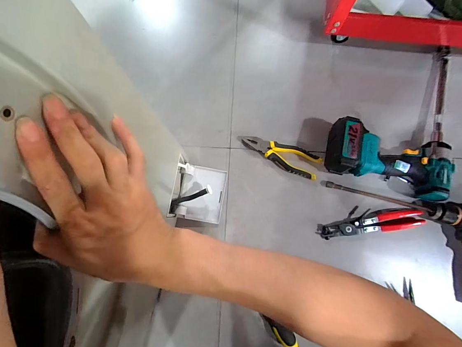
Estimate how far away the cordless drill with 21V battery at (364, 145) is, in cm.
52.9
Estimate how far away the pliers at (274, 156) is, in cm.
56.5
